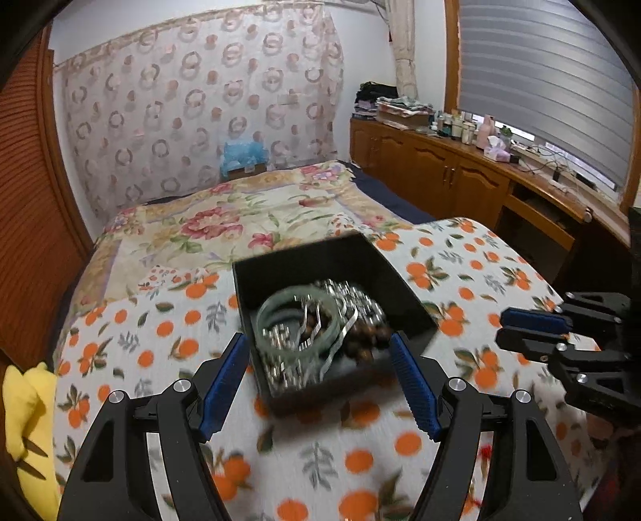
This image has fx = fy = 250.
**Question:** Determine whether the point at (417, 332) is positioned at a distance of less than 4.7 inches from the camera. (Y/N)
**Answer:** N

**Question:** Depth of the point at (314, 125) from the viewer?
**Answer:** 70.3 inches

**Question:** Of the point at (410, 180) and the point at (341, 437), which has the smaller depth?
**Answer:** the point at (341, 437)

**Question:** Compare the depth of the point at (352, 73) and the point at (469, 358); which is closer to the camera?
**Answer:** the point at (469, 358)

